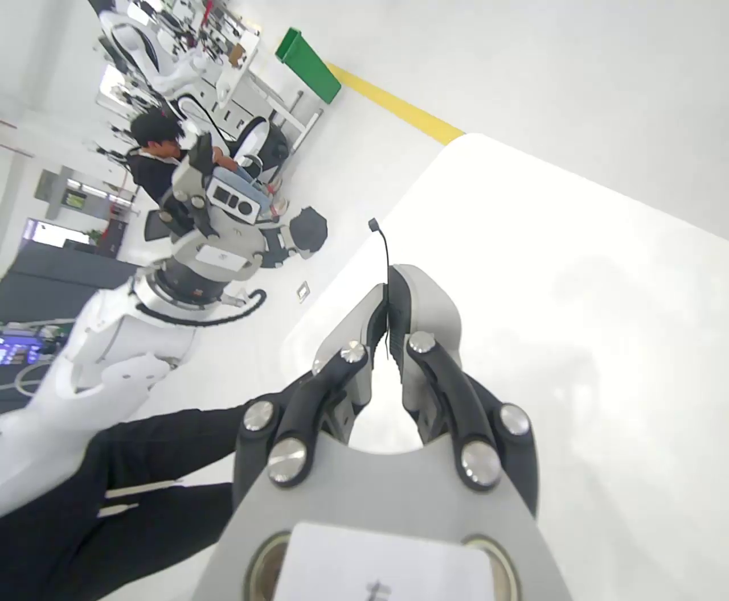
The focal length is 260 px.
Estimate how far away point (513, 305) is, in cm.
31.1
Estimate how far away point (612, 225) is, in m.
0.273
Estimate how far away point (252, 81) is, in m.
2.120
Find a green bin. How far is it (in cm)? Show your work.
Position in the image: (308, 73)
Edge pixels: (299, 77), (318, 56)
Apparent size = √((318 - 299)² + (77 - 56)²) = 28 px
Physical size ≈ 22.0 cm
Distance = focal length · physical size / apparent size = 260 · 22.0 / 28 = 204.3 cm
